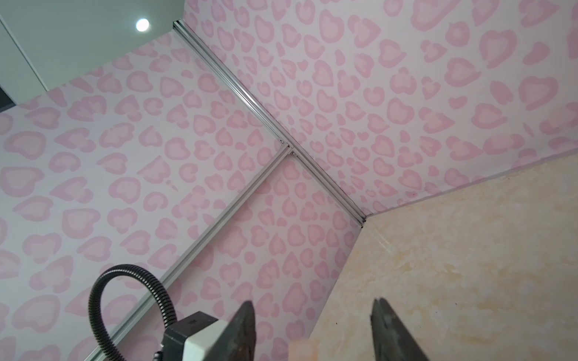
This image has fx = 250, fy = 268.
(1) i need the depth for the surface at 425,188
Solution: 713 millimeters or so.
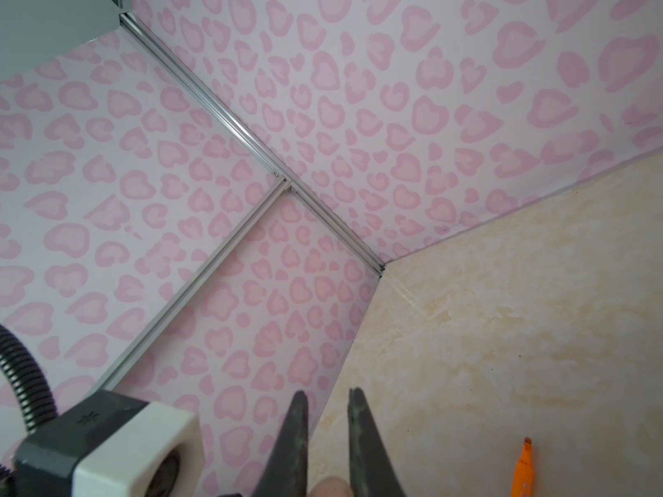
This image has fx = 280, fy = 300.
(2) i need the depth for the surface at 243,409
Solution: 623 millimeters or so.
